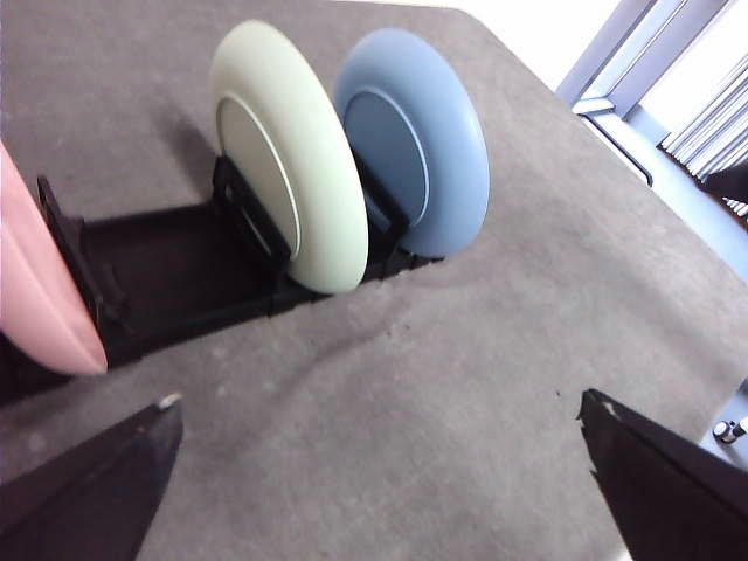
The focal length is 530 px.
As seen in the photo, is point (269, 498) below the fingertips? Yes.
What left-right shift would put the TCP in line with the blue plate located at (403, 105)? 1.3 cm right.
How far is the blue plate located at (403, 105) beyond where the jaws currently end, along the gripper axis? The blue plate located at (403, 105) is 26.6 cm ahead.
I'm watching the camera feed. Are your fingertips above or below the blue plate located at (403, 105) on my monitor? The fingertips appear below the blue plate located at (403, 105) in the image.
